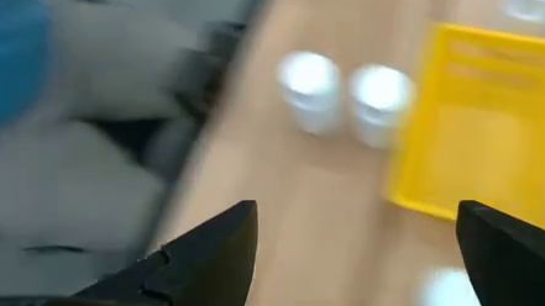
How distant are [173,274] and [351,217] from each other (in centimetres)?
26.9

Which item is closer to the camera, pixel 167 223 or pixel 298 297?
pixel 298 297

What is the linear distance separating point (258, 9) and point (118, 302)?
0.406m

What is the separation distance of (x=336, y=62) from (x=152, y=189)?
0.731 feet

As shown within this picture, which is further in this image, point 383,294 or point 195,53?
point 195,53

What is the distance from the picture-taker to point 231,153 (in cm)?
36.8

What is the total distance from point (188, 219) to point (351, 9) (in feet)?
0.840

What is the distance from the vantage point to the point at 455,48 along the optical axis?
30.5cm

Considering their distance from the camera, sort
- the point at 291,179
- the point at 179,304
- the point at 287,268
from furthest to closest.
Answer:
the point at 291,179 → the point at 287,268 → the point at 179,304

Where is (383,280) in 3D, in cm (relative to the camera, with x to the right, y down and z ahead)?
(8.5, 9.7, 29.8)

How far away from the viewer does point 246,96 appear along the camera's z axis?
386mm

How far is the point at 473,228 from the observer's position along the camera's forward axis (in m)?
0.091

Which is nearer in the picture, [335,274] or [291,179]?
[335,274]

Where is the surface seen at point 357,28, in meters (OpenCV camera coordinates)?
(0.084, -0.122, 0.386)

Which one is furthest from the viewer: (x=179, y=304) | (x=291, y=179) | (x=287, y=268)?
(x=291, y=179)

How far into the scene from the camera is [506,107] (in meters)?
0.320

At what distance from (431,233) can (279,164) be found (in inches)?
5.46

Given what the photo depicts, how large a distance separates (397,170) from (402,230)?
0.211 ft

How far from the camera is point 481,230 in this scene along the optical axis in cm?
8.8

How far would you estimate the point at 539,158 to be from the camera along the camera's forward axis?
285 millimetres

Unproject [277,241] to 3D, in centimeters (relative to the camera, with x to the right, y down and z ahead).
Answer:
(0.5, 7.2, 32.9)

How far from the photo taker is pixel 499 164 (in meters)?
0.305

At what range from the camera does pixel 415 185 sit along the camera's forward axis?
0.311 meters
